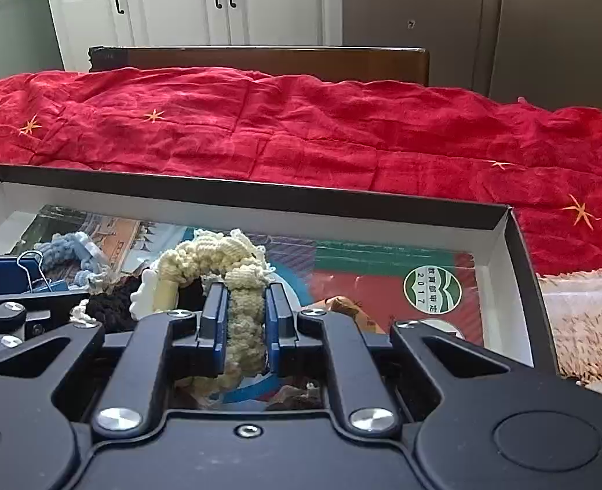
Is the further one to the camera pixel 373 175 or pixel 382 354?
pixel 373 175

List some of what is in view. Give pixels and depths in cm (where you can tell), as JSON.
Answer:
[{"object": "printed sheet", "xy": [396, 282], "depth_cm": 20.9}, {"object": "cream braided cord", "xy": [245, 317]}]

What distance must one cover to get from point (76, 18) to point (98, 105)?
1.654 metres

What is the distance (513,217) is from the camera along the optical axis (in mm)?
196

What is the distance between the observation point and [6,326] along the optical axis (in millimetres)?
117

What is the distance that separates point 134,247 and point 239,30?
1.510 meters

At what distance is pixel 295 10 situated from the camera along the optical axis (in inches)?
55.24

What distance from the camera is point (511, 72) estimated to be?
3.459 feet

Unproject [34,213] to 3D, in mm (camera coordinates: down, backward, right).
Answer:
(-17, -246, -175)

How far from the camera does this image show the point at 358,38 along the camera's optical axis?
43.66 inches

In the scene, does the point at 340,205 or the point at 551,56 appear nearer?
the point at 340,205

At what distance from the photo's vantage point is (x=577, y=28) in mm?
919

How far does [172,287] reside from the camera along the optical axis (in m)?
0.146

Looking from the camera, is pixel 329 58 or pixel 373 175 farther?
pixel 329 58

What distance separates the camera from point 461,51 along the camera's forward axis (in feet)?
3.481

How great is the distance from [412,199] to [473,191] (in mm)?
91

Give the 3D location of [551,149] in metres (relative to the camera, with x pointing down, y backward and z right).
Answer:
(-0.070, -0.307, 0.209)

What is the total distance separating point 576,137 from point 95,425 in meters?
0.407
